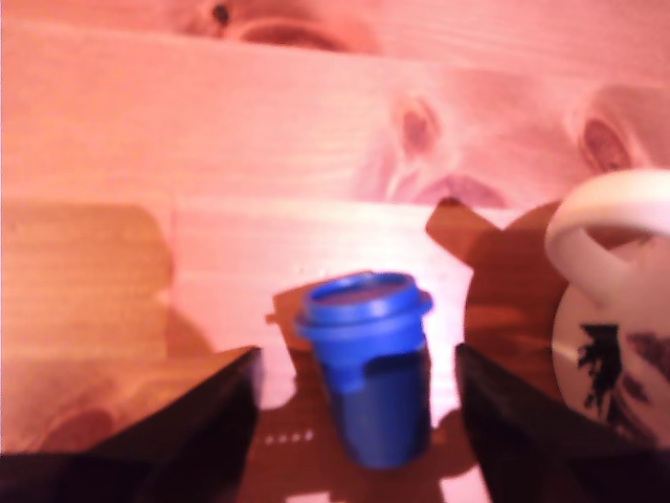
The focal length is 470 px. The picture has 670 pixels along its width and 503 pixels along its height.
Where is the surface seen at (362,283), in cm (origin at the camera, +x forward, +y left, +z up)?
(13.3, -0.7, -0.8)

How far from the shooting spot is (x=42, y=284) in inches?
5.05

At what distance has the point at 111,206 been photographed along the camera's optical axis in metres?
0.134

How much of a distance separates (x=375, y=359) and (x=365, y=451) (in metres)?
0.024

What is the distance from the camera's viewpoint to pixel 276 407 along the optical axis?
0.445 feet

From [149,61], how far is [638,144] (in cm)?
16.4

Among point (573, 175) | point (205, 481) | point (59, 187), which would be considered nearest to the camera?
point (205, 481)

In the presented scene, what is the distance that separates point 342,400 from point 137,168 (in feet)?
0.284

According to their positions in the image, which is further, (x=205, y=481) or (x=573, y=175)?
(x=573, y=175)

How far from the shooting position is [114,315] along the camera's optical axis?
13.0 centimetres

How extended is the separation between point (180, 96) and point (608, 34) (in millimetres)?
150

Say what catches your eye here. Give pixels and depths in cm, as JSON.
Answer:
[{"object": "blue capsule", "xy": [371, 377], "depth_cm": 11.2}]

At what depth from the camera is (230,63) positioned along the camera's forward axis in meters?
0.144

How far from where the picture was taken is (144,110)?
13.8cm

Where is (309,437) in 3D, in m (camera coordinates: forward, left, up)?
(0.136, 0.008, -0.052)

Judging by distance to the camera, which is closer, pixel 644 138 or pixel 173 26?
pixel 173 26

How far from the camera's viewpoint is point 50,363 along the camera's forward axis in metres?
0.126

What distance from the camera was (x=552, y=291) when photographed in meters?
0.155
